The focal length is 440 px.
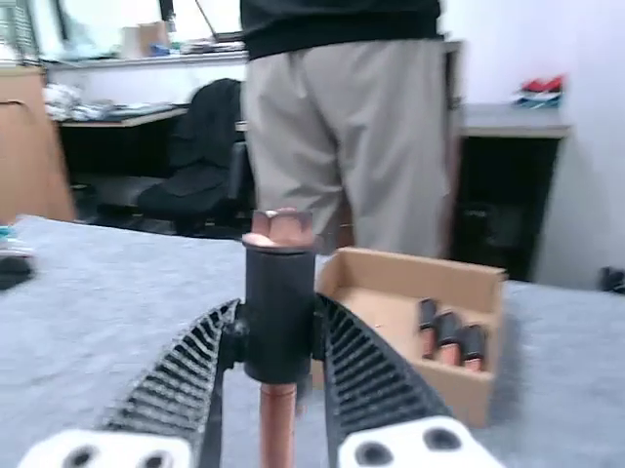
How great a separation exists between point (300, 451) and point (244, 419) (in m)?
0.04

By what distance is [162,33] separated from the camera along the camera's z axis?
83.77 inches

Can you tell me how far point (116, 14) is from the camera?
222.3 cm

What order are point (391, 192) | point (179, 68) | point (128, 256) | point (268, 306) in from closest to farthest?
point (268, 306), point (128, 256), point (391, 192), point (179, 68)

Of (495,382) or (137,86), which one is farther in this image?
(137,86)

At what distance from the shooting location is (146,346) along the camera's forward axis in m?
0.36

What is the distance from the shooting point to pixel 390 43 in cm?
62.1

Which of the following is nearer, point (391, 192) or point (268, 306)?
point (268, 306)

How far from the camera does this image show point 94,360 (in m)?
0.35

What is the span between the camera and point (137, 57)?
221.1cm

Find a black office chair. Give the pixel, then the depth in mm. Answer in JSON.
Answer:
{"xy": [209, 136], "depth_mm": 1856}

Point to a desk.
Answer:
[508,121]

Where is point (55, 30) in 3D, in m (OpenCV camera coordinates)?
(-1.312, -1.025, 2.323)

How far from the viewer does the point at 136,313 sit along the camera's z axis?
40.2 centimetres

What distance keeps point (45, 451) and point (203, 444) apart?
0.03m

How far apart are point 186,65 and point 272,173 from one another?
1.64 metres

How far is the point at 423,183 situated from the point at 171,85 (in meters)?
1.86

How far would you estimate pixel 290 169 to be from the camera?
74.2 cm

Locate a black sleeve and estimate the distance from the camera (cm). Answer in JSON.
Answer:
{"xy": [277, 313], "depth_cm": 11.6}

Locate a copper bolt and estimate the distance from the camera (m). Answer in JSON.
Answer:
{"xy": [277, 225], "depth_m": 0.116}

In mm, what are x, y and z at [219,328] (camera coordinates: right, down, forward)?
(-22, 25, 111)
